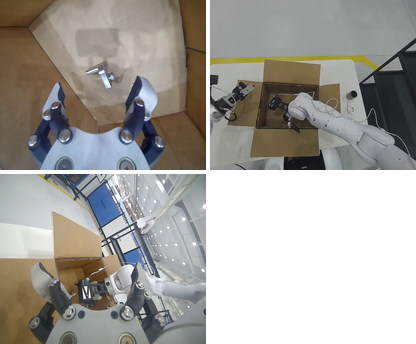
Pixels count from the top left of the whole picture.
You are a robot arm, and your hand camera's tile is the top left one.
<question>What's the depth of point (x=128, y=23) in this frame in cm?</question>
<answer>10.9</answer>
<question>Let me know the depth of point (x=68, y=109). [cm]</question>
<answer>16.2</answer>
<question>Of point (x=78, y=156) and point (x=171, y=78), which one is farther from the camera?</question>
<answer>point (x=171, y=78)</answer>
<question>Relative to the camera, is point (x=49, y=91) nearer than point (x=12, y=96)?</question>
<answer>No.</answer>
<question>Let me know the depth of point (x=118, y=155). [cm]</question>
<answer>5.2</answer>
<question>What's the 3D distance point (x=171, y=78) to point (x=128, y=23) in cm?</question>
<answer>12.5</answer>
